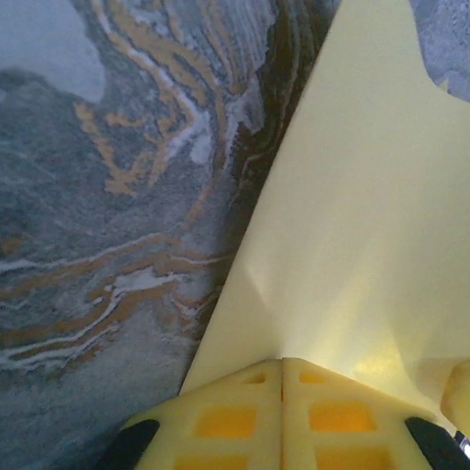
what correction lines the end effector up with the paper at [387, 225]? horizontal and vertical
Right by 2.9 cm; up by 2.9 cm.
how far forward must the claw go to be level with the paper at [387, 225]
~2.8 cm.
